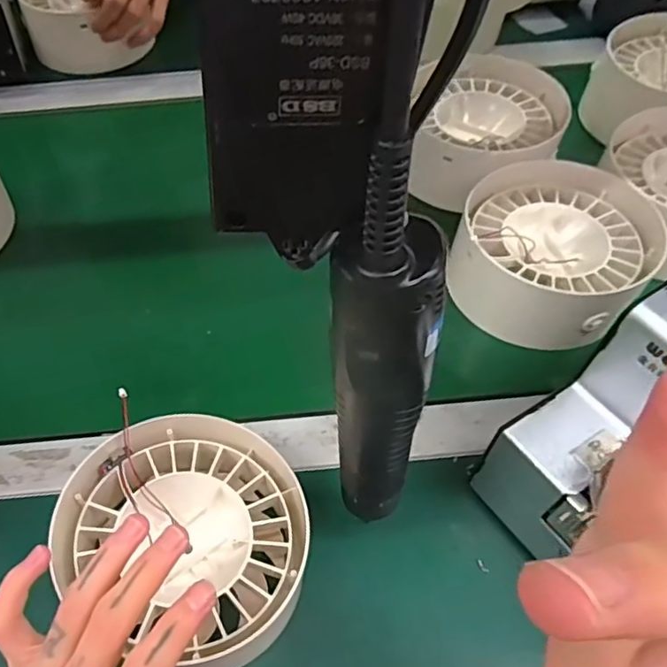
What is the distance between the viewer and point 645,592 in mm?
89

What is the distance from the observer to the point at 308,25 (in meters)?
0.141

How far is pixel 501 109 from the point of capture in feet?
2.017

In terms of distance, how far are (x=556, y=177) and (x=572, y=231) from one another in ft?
0.161

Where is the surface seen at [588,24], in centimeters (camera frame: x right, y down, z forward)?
(28.9, -35.3, 82.0)

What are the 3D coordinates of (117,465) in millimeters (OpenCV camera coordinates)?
(-132, 80, 343)

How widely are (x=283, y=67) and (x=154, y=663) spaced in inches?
7.97

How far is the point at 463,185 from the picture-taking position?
1.858ft

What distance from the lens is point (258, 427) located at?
41.3 cm

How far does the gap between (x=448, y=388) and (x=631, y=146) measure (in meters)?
0.258

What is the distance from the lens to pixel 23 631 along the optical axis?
0.237 meters

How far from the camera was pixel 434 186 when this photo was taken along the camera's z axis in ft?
1.886

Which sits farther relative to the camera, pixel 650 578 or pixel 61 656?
pixel 61 656

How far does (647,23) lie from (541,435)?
486mm

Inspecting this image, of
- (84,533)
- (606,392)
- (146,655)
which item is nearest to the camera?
(146,655)

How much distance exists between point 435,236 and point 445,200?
1.280ft

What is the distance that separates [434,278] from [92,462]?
0.239 m

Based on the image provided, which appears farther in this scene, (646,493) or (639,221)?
(639,221)

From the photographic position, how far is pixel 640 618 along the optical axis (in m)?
0.086

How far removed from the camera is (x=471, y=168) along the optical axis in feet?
1.834

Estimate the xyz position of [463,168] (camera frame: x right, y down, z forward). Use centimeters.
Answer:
(10.5, -13.5, 56.0)

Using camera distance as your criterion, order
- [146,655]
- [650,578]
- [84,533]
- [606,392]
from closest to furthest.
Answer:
1. [650,578]
2. [146,655]
3. [84,533]
4. [606,392]

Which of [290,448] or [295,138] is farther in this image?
[290,448]
